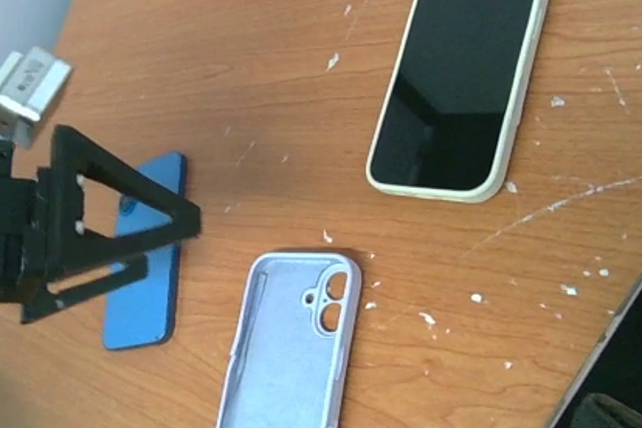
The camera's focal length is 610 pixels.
Which side should I shove the blue phone near [138, 320] from, right or left, so it slides out of the frame across the closer side edge?
right
If the image were cropped to keep only x < width / 2, would the blue phone near [138, 320] be cut out?
no
